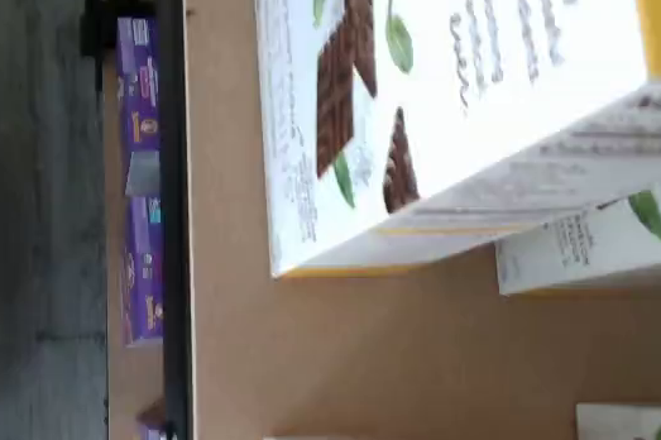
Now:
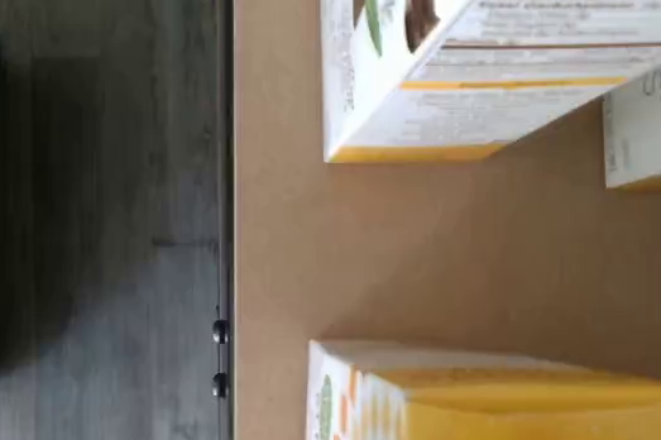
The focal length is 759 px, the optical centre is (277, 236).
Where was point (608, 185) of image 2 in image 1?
[501, 292]
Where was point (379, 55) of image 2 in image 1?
[352, 207]
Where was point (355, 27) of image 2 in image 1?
[319, 178]
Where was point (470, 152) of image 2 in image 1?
[396, 269]
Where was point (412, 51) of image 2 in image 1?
[390, 211]
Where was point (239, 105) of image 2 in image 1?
[196, 229]
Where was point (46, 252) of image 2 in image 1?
out of view
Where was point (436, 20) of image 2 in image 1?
[417, 196]
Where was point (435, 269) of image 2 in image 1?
[368, 369]
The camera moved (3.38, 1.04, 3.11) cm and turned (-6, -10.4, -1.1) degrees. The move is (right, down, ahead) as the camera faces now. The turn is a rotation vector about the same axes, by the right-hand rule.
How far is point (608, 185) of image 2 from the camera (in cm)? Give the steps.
Same point in image 1: (501, 292)
Lens distortion: small
Without the rotation = (501, 292) rotated by (6, 10.4, 1.1) degrees = (660, 219)
Parallax in x = 660 − 608 = 52 px
Pixels from centre = 660 − 277 = 383 px
Depth = (focal length × move right − pixels from centre × move ahead) / parallax = (759 × 3.38 − 383 × 3.11) / 52 = (2565.42 − 1191.13) / 52 = 1374.29 / 52 = 26.4 cm
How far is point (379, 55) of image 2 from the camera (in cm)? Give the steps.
Same point in image 1: (352, 207)
Lens distortion: small
Without the rotation = (352, 207) rotated by (6, 10.4, 1.1) degrees = (498, 127)
Parallax in x = 498 − 379 = 119 px
Pixels from centre = 498 − 277 = 221 px
Depth = (focal length × move right − pixels from centre × move ahead) / parallax = (759 × 3.38 − 221 × 3.11) / 119 = (2565.42 − 687.31) / 119 = 1878.11 / 119 = 15.8 cm
